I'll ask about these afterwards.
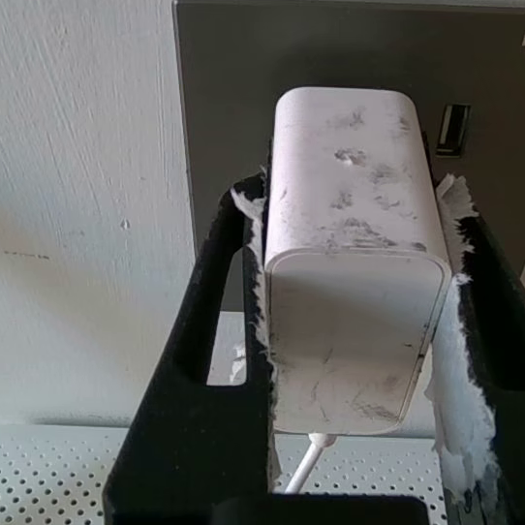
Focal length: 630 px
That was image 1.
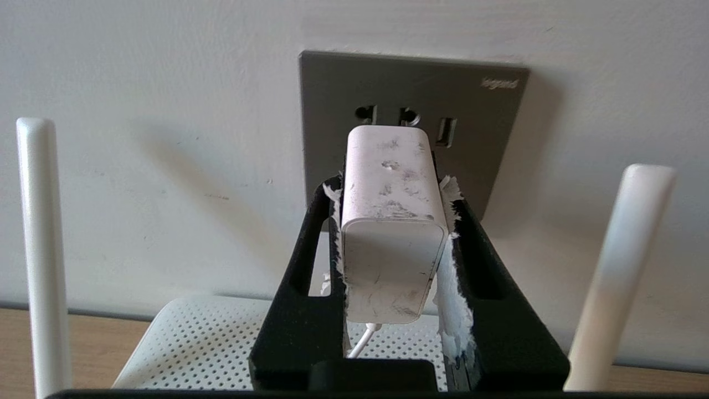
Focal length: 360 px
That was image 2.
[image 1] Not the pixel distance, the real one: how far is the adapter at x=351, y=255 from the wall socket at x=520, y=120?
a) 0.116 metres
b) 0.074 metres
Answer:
b
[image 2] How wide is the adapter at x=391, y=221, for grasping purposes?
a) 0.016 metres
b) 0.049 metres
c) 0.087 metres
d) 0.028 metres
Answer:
d
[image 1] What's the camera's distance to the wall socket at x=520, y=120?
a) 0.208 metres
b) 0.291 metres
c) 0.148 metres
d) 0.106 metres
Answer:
c
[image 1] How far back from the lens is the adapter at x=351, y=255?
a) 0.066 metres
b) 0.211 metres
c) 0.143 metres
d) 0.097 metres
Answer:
d
